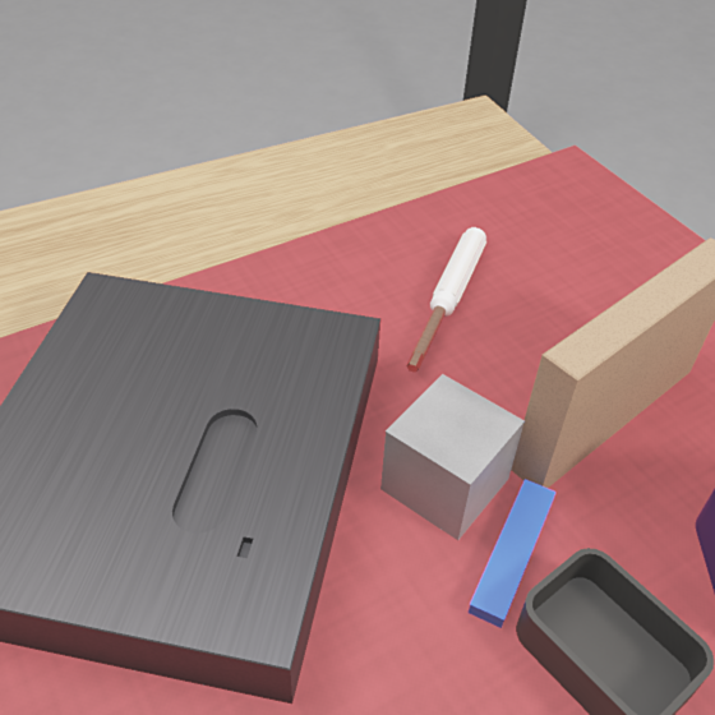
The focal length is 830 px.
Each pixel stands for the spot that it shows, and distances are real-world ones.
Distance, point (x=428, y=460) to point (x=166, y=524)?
114 mm
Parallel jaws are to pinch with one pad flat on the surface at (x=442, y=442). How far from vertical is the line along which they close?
0°
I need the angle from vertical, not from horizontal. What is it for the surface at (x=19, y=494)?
90°
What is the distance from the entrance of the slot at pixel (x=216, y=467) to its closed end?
5 mm
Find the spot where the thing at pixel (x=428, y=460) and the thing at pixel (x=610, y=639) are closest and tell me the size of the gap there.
43 mm
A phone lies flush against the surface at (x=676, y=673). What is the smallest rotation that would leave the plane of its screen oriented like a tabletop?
0°
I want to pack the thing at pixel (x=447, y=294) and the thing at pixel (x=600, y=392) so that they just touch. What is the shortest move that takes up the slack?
73 mm
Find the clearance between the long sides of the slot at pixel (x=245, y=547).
4 mm
